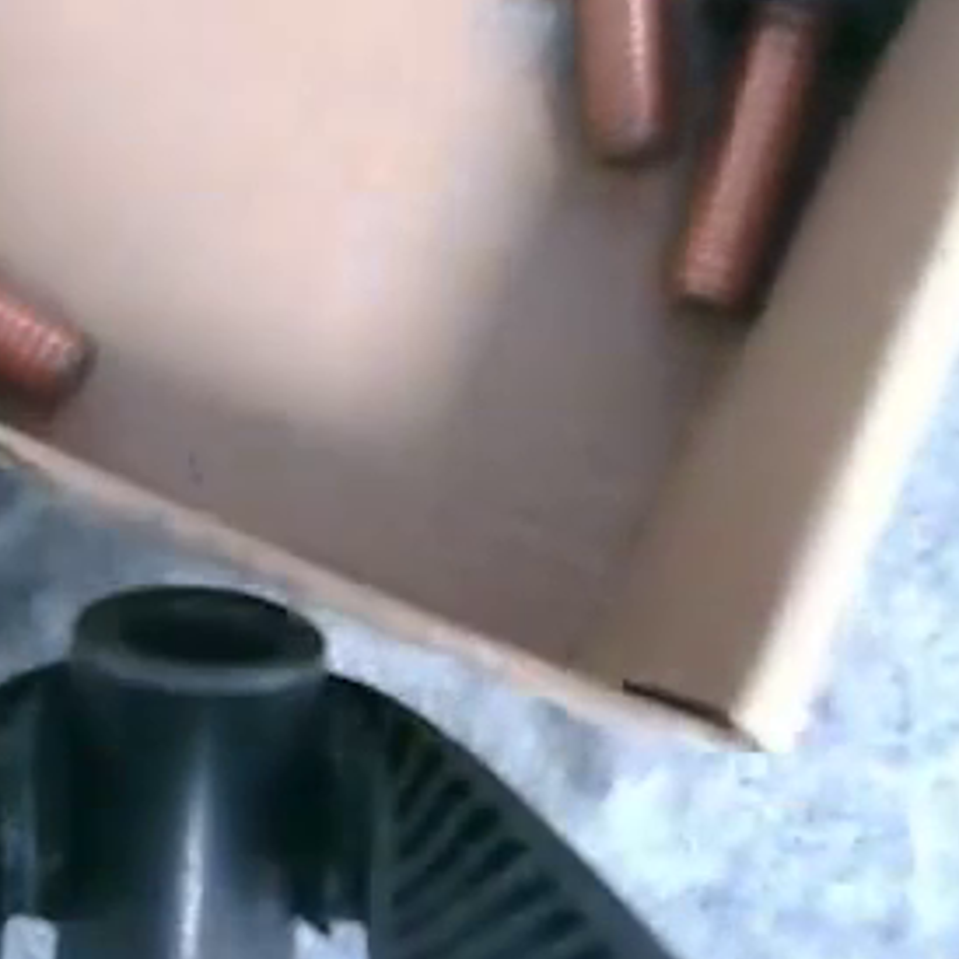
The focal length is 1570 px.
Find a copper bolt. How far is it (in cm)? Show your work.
Pixel: (726, 257)
Opposite edges: (708, 305), (803, 5)
Size in the image = √((803 - 708)² + (305 - 5)²) = 315 px
Actual size ≈ 3.2 cm
Depth = focal length × actual size / size in the image = 1570 × 3.2 / 315 = 15.9 cm
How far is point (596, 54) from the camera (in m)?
0.172
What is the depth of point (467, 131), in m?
0.180
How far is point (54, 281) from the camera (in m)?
0.179
